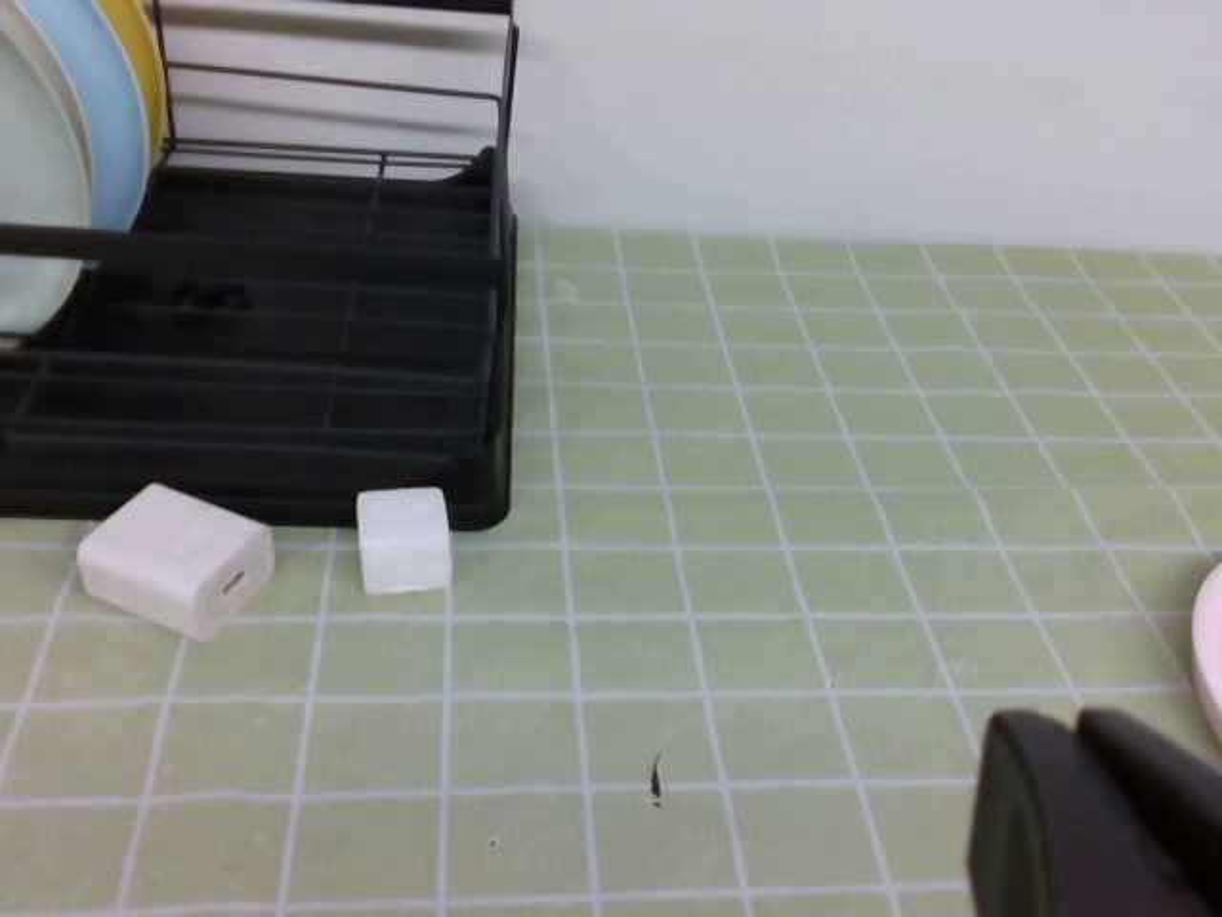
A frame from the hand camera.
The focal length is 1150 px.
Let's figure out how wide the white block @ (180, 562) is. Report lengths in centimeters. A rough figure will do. The white block @ (180, 562): about 6 cm.
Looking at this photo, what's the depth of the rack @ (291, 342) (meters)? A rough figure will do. The depth is 0.56 m.
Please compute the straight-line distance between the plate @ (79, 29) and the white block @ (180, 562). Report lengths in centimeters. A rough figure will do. I'd say 23 cm.
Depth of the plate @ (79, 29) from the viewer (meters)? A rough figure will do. The plate @ (79, 29) sits about 0.48 m away.
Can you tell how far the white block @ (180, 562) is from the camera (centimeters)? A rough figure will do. 43 cm, roughly.
